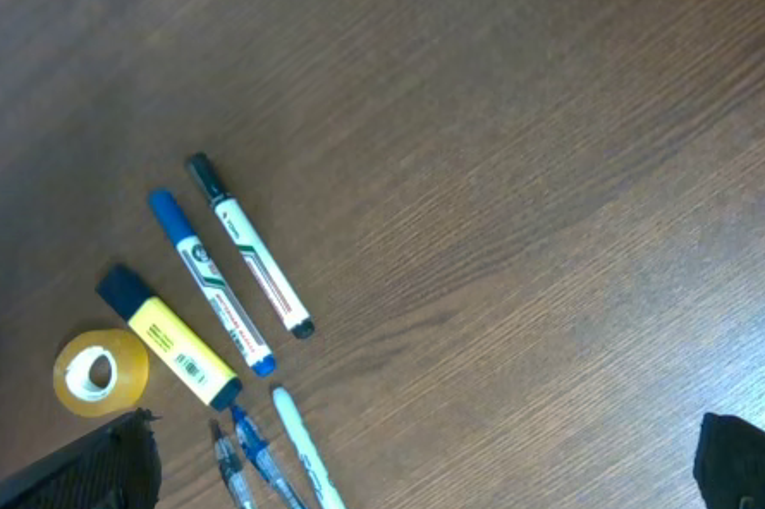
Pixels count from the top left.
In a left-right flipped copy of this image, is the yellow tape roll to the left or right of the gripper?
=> right
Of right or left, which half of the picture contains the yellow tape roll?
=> left
